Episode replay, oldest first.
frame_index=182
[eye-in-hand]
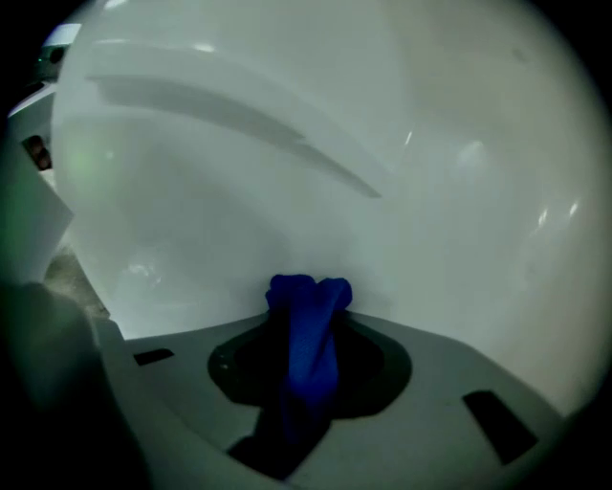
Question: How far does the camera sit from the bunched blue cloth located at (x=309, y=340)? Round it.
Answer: around 8 cm

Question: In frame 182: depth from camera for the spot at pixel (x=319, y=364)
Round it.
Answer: around 8 cm

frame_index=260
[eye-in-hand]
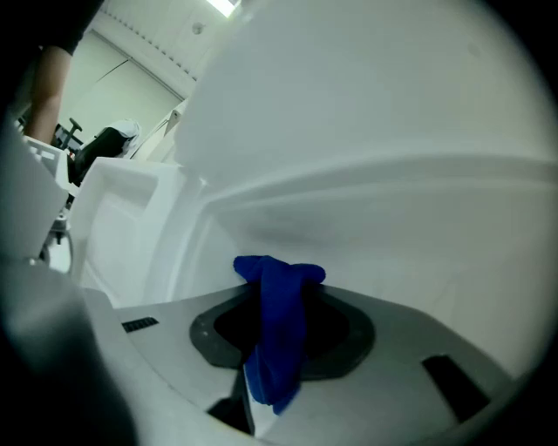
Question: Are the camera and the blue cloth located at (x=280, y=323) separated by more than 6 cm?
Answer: yes

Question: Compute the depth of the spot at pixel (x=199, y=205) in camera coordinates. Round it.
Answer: around 10 cm

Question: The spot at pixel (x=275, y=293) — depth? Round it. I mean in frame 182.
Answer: around 10 cm

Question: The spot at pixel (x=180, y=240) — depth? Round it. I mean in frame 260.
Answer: around 8 cm

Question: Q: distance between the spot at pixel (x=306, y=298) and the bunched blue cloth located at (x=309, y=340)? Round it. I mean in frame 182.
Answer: around 3 cm

